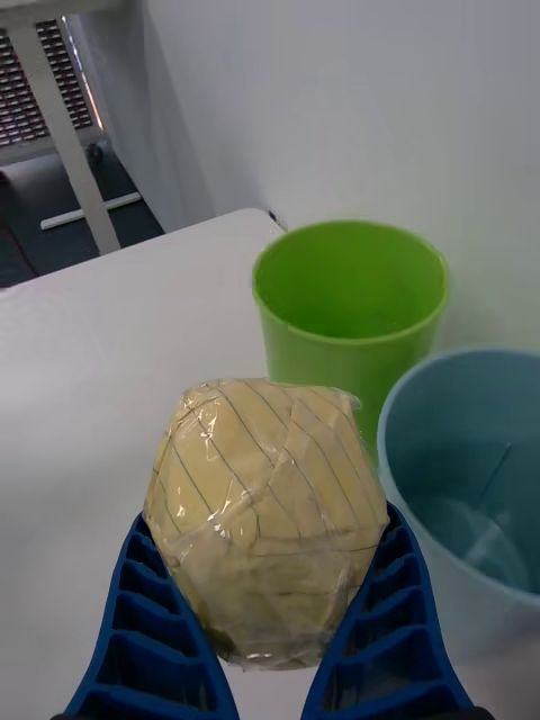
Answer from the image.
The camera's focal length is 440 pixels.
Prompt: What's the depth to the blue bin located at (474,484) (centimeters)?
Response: 40.6 cm.

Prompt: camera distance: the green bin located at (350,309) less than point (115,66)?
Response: Yes.

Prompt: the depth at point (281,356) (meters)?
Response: 0.369 m.

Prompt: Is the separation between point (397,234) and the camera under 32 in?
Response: Yes.

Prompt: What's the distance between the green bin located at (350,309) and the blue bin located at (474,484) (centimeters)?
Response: 21.4 cm.

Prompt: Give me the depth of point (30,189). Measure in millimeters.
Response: 2826 mm.

